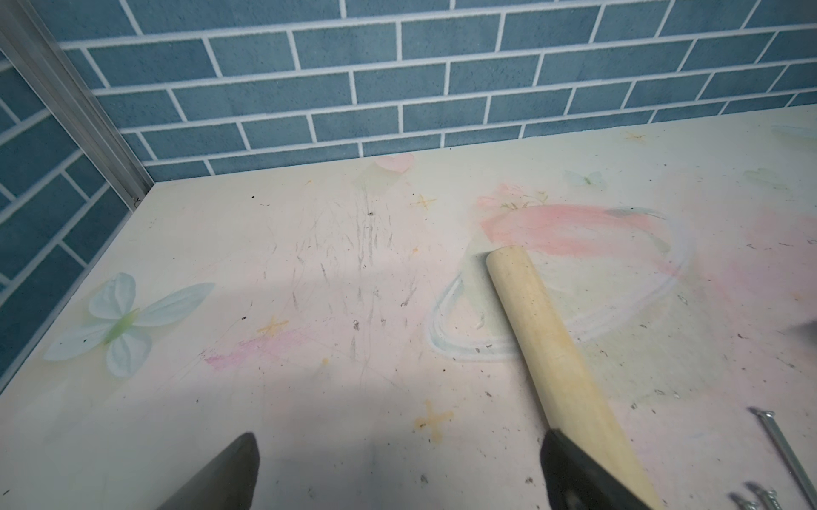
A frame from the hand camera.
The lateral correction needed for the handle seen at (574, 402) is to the right.
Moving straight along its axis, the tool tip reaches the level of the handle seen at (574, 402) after 0.048 m.
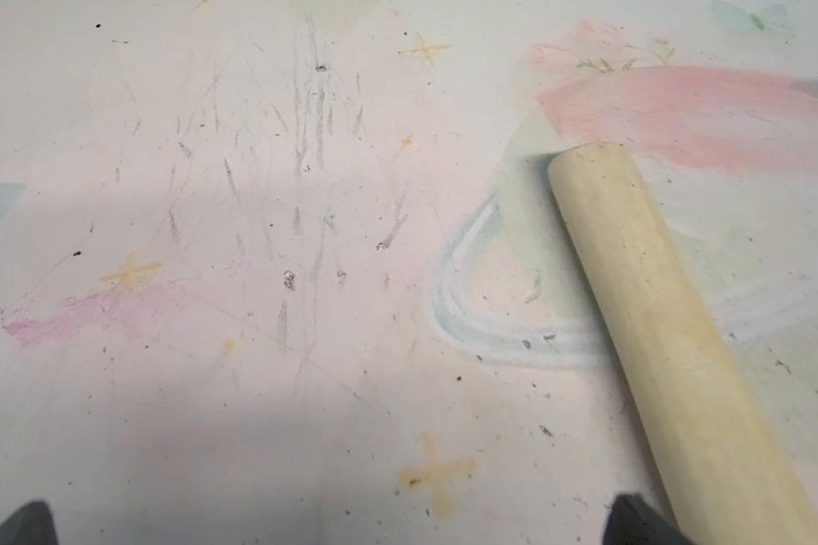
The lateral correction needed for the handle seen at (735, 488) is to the right.
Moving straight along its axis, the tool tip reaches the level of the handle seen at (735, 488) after 0.036 m.
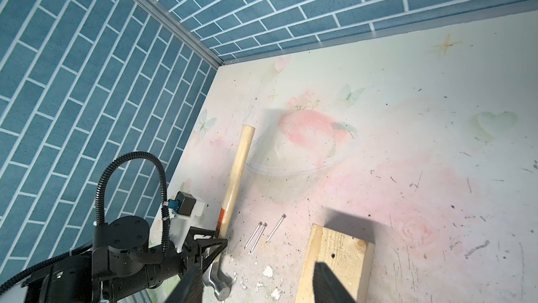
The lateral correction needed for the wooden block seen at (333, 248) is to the right.
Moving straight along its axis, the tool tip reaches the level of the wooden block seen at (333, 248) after 0.150 m.
